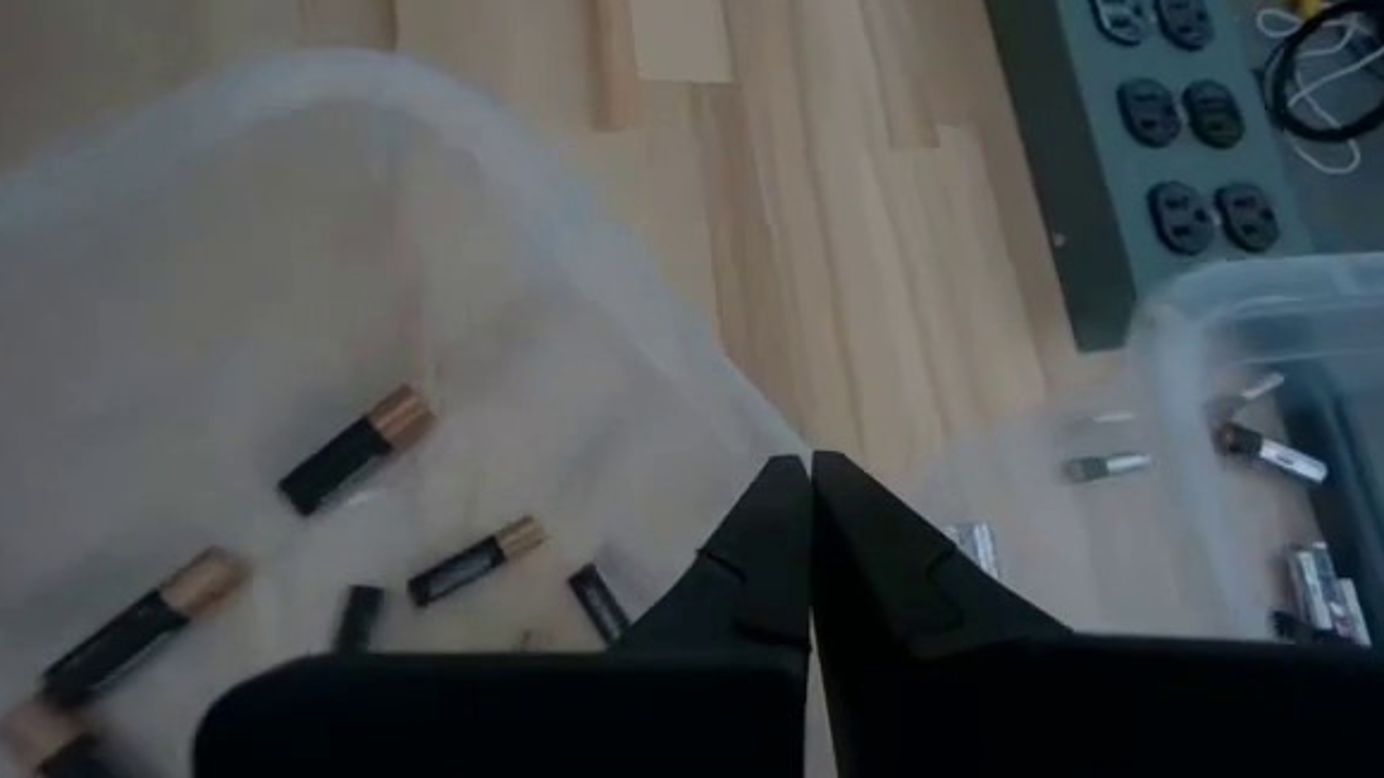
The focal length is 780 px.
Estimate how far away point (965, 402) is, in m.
0.318
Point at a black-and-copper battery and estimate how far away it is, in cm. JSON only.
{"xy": [390, 428], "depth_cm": 25.2}
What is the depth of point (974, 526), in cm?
29.9
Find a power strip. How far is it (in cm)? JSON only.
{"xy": [1165, 194], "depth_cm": 32.4}
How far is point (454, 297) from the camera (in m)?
0.271
